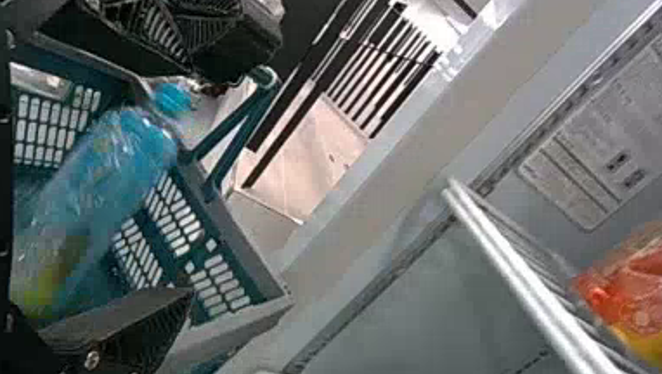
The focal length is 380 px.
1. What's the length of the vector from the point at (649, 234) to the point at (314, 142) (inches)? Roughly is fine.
77
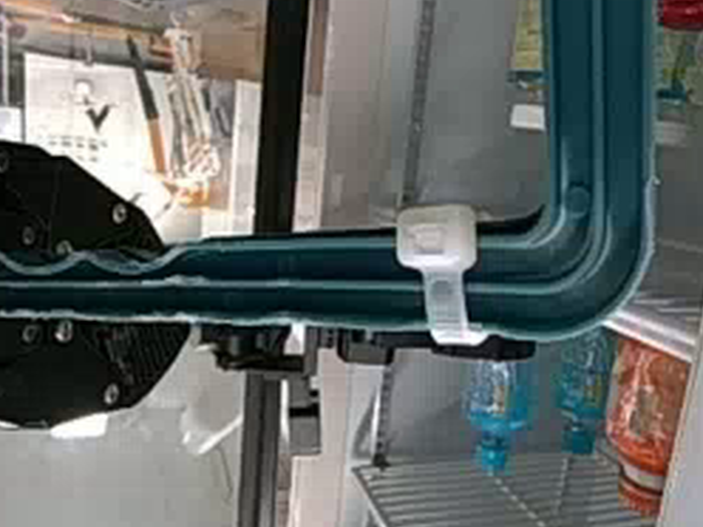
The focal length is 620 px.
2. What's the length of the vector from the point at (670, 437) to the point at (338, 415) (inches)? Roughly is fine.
16
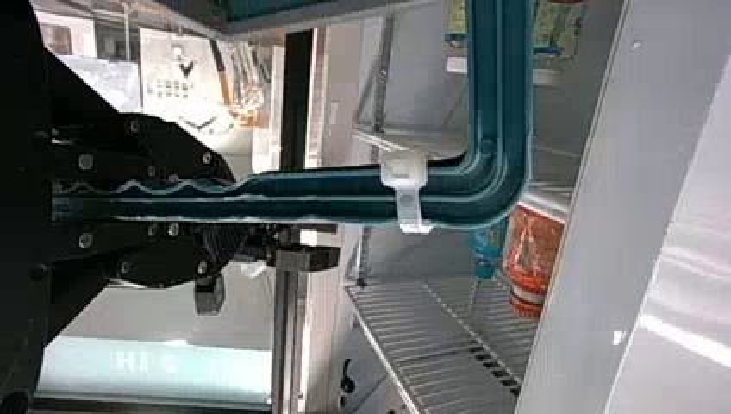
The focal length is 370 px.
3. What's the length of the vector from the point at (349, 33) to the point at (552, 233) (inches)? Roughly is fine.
17
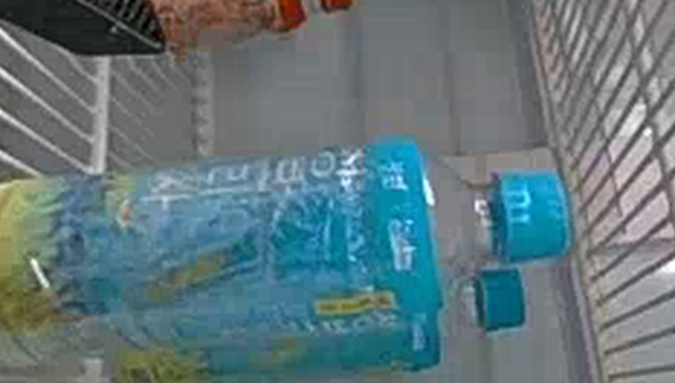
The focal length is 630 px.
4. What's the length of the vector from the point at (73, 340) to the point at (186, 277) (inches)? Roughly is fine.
2
